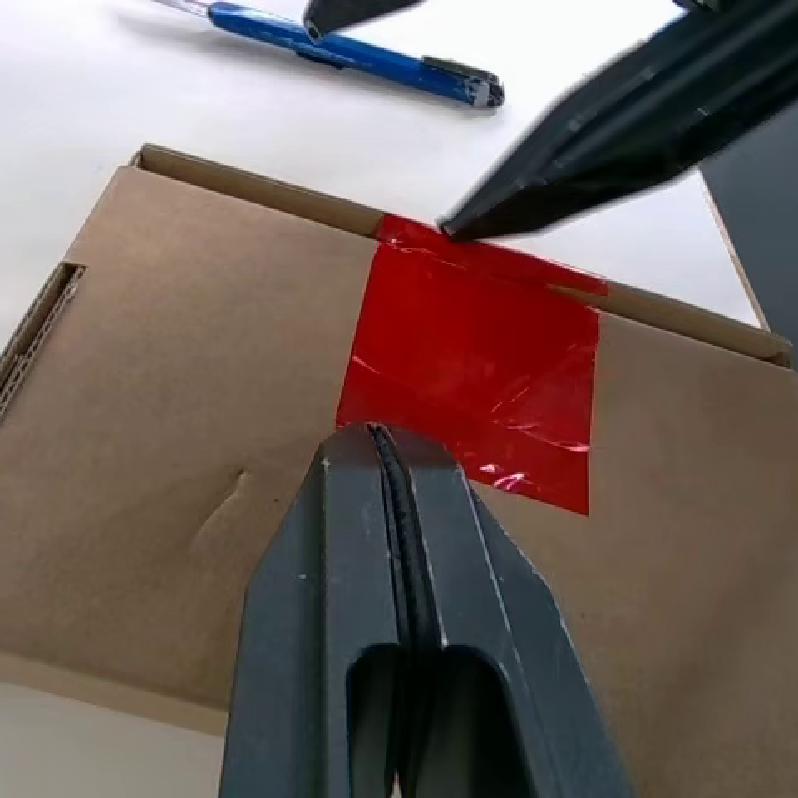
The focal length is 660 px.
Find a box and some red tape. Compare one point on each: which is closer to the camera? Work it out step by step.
Box: pixel (82, 544), depth ≈ 8.9 cm
Red tape: pixel (472, 356), depth ≈ 12.0 cm
Compare the depths: 8.9 < 12.0
Closer: box
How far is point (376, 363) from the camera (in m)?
0.116
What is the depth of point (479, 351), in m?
0.121
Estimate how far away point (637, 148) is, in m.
0.116
